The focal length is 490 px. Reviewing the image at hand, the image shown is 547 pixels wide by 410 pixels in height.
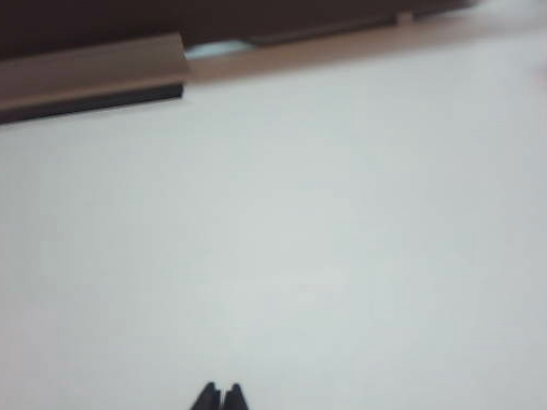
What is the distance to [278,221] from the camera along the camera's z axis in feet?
1.331

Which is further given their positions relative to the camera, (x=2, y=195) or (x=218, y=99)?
(x=218, y=99)

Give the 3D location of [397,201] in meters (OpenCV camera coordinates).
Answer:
(0.102, -0.003, 0.402)

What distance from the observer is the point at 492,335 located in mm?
290

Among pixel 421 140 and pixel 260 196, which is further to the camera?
pixel 421 140

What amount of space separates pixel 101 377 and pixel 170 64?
0.495 metres

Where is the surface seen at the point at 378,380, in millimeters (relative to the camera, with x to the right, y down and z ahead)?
(60, 100, 277)

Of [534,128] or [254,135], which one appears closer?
[534,128]

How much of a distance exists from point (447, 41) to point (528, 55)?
105mm

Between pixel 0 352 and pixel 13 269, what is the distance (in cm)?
9.0

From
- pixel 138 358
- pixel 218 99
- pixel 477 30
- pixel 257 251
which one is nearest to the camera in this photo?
pixel 138 358

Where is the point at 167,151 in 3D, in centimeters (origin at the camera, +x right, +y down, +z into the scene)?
(-11.4, -5.8, 52.8)

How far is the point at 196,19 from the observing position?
68.9 cm

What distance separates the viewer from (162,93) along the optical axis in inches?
25.72

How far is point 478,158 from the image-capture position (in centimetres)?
43.3

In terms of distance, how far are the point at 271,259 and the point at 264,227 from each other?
4.0 cm

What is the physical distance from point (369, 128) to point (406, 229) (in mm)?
160

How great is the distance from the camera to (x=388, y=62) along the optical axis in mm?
621

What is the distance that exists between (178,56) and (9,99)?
0.857ft

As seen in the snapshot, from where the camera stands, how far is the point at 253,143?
51.3cm

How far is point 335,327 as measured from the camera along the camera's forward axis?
1.020ft

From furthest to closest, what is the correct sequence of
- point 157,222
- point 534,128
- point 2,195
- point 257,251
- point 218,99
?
point 218,99
point 2,195
point 534,128
point 157,222
point 257,251

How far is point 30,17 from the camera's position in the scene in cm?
67.9
